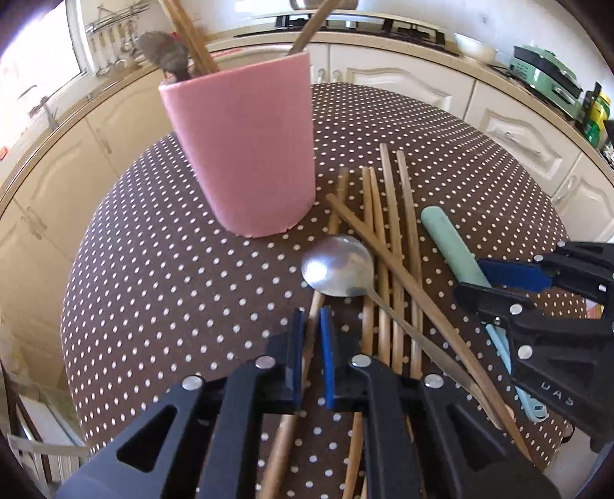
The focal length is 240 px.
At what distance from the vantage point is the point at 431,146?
8.12 inches

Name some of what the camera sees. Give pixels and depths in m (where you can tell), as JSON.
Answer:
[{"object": "green appliance", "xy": [544, 73]}, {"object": "metal spoon", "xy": [338, 270], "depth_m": 0.115}, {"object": "mint-green knife", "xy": [453, 245], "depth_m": 0.132}, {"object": "table", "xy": [161, 276], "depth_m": 0.137}, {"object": "hob", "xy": [345, 23]}, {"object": "dark spoon", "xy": [163, 52]}]

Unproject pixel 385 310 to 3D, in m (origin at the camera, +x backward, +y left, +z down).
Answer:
(-0.120, -0.042, 0.029)

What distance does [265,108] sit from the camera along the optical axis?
0.08m

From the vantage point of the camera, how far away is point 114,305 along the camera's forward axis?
0.412ft

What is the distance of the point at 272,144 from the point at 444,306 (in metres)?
0.13

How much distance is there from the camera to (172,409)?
5.2 centimetres

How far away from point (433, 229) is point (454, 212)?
3.6 centimetres

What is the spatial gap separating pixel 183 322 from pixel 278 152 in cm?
10.8

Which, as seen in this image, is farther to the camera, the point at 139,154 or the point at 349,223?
the point at 139,154

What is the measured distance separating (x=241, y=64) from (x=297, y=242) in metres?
0.11

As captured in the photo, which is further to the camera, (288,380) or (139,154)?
(139,154)

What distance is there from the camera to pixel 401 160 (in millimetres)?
185

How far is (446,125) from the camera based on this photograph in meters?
0.24

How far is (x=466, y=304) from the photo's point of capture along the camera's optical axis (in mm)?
115

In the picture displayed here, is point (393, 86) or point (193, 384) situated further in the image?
point (393, 86)

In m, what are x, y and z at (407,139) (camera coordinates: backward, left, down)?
(-0.211, -0.104, -0.123)

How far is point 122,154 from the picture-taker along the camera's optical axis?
0.73 metres
